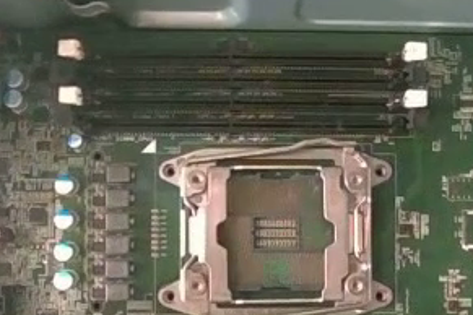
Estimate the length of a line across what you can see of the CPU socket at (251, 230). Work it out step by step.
Physical size ≈ 8.2 cm
Edge pixels: (182, 232), (369, 228)
Size in the image = sqrt((369 - 182)^2 + (232 - 228)^2) = 187 px
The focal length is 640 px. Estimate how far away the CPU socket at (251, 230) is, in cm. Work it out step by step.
Depth = focal length * physical size / size in the image = 640 * 8.2 / 187 = 28.1 cm
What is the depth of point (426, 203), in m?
0.289
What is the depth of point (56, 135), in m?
0.285
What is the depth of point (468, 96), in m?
0.291
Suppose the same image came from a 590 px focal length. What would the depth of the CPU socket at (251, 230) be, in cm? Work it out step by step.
Depth = focal length * physical size / size in the image = 590 * 8.2 / 187 = 25.9 cm
